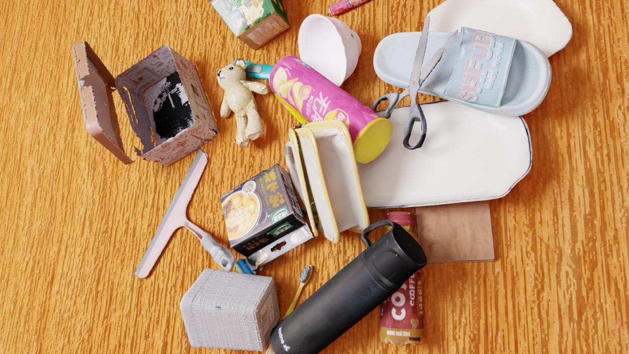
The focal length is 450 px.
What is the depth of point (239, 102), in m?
0.726
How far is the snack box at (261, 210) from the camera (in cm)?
69.9
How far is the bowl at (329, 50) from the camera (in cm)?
71.3
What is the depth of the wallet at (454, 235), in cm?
63.0
